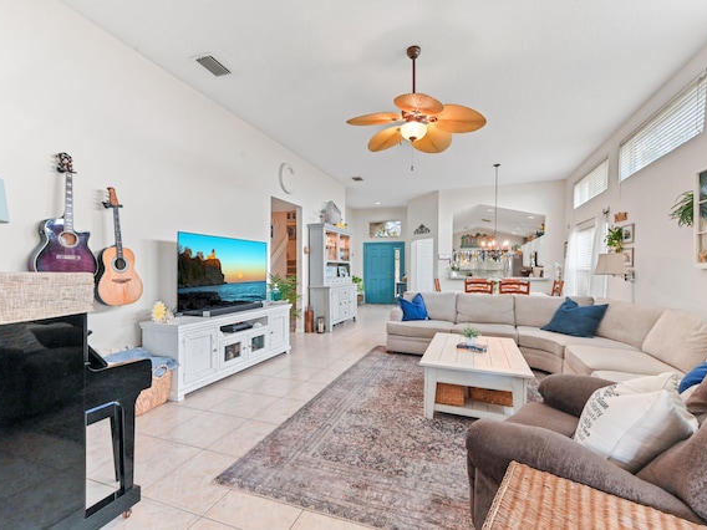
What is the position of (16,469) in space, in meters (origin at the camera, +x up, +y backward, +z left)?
(-0.56, -0.91, 0.92)

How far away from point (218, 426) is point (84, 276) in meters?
1.75

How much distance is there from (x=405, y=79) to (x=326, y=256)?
3.28 meters

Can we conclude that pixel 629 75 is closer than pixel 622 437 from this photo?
No

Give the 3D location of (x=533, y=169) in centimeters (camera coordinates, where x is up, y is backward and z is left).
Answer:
(174, -582, -330)

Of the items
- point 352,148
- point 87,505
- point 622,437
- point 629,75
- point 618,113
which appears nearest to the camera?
point 622,437

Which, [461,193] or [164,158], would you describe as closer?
[164,158]

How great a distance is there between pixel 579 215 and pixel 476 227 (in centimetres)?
602

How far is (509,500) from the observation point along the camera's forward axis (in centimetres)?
74

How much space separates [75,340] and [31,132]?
2.02m

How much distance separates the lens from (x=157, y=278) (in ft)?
10.2

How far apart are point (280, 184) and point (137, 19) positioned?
252 cm

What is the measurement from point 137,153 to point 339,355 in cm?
302

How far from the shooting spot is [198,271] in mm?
3225

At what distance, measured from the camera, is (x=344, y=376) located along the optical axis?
3379mm

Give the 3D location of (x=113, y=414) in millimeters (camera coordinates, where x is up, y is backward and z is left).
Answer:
(-704, -1554, 1122)

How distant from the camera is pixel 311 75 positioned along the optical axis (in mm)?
3020

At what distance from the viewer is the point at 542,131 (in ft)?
13.7

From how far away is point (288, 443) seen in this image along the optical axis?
2127mm

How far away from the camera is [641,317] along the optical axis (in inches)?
117

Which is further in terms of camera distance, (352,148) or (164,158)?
(352,148)

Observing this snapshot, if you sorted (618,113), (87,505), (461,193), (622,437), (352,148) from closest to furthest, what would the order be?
(622,437) → (87,505) → (618,113) → (352,148) → (461,193)

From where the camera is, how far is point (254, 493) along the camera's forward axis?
5.49ft
